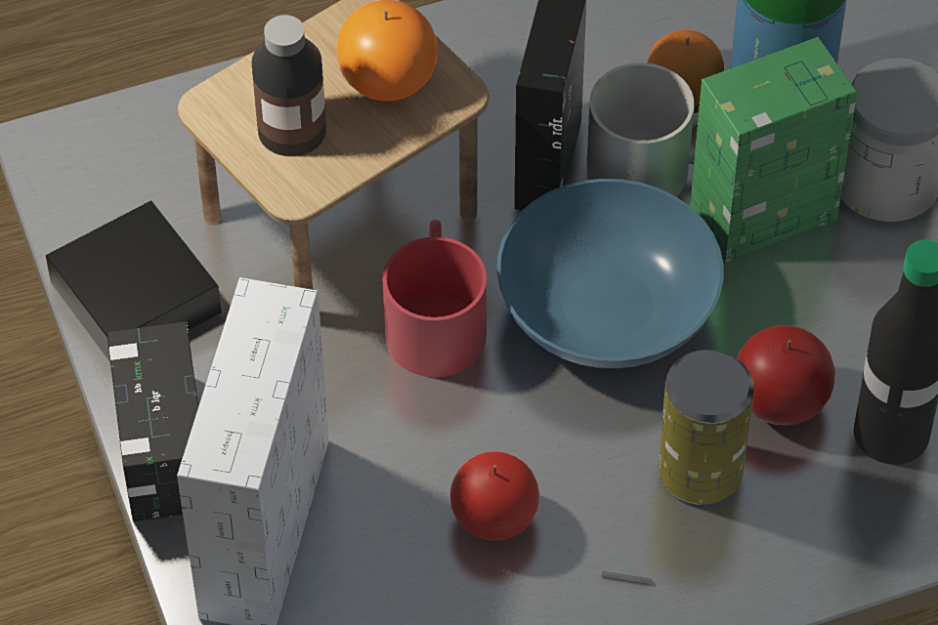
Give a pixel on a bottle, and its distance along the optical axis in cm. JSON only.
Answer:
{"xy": [288, 89], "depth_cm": 229.2}

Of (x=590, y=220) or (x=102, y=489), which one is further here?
(x=102, y=489)

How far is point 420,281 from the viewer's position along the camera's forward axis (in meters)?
2.442

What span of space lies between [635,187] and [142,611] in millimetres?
922

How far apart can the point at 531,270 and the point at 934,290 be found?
1.244ft

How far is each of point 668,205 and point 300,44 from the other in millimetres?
360

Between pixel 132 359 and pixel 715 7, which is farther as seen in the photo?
pixel 715 7

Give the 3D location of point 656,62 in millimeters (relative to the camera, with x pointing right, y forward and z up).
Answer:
(157, 2545, 209)

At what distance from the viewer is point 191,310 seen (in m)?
2.427

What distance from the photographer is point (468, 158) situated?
2.443 metres

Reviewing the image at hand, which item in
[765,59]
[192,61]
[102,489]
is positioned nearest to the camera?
[765,59]

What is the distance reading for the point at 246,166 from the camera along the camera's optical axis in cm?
235.2

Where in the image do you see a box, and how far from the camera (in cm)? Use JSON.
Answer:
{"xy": [549, 99], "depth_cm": 239.1}

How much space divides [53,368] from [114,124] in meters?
0.798

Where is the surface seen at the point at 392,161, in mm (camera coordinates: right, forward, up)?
(-59, 2354, 117)

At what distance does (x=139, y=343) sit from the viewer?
7.683 feet

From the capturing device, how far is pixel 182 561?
231.9 cm

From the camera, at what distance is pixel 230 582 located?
2.234 m

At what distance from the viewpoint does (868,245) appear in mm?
2493
